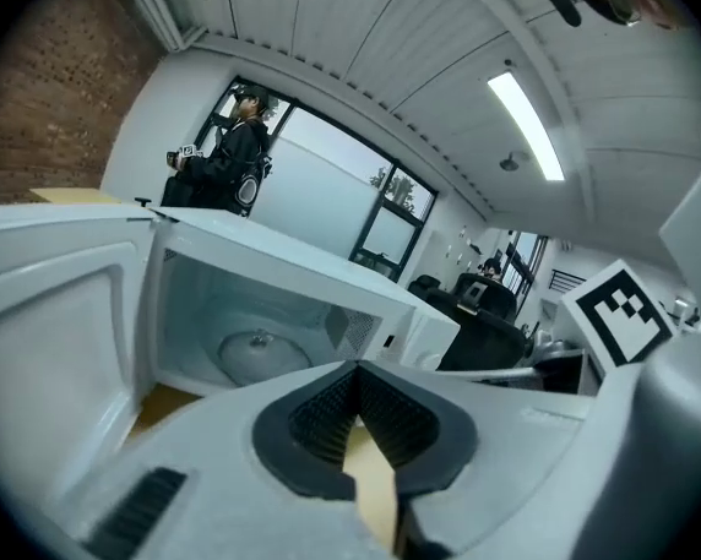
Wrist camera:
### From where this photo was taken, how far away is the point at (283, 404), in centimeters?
6.4 cm.

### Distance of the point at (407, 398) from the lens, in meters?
0.071 m.

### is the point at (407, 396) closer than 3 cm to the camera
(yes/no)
No.

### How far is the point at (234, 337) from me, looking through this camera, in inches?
12.2 in.

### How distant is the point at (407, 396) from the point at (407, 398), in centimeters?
0.1 cm.

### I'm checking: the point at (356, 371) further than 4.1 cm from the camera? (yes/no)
Yes.

